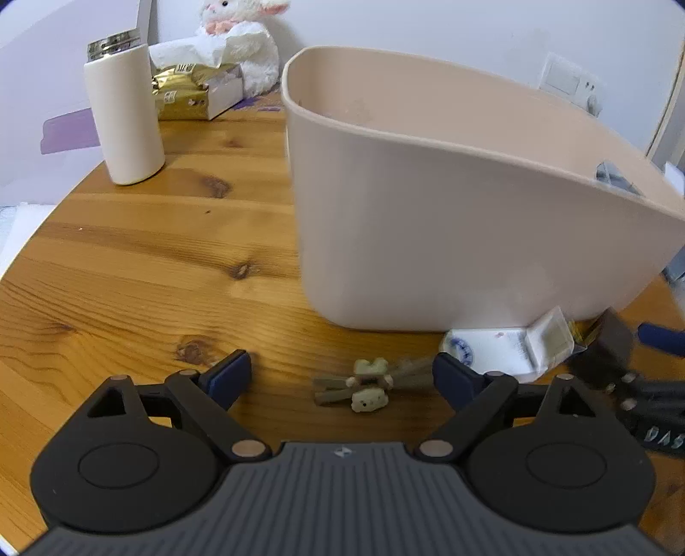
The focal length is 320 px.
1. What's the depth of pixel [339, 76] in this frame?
227 millimeters.
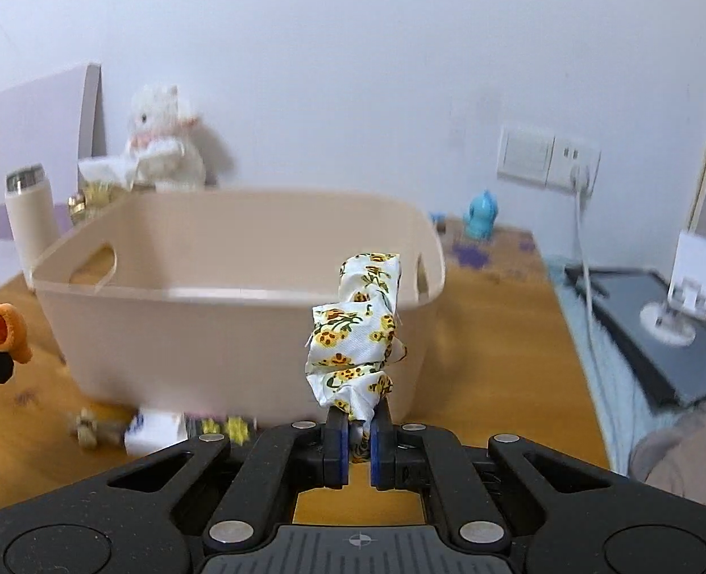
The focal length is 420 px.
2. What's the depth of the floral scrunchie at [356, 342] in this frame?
132 millimeters.
